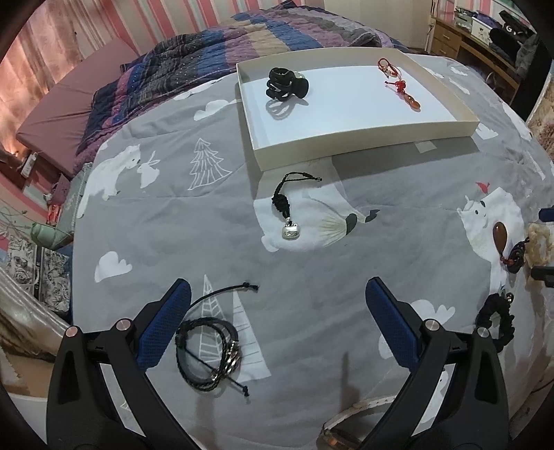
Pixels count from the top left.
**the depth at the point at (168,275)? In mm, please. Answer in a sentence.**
The depth of the point at (168,275) is 185 mm.

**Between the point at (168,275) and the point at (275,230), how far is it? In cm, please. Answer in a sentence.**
The 3D distance between the point at (275,230) and the point at (168,275) comes to 11.4 cm.

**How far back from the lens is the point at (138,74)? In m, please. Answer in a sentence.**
Along the camera's viewing axis, the point at (138,74) is 0.999 m out.

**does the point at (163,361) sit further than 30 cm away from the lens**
No

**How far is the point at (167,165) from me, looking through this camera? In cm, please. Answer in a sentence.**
Measured from the camera, the point at (167,165) is 25.1 cm away.

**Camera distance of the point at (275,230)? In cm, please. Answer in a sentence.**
Looking through the camera, the point at (275,230) is about 19.1 cm away.

